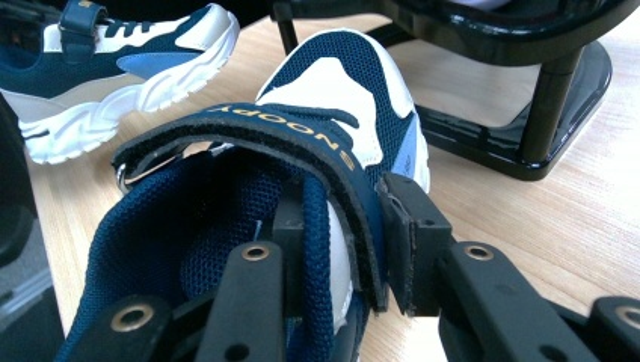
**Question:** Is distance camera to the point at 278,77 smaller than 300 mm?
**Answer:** Yes.

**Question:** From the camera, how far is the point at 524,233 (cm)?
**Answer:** 19.6 cm.

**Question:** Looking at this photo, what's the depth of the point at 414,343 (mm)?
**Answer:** 167 mm.

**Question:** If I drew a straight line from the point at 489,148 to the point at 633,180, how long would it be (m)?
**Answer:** 0.084 m.

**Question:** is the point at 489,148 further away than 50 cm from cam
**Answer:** No.

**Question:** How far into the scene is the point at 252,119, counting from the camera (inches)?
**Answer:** 3.3 in.

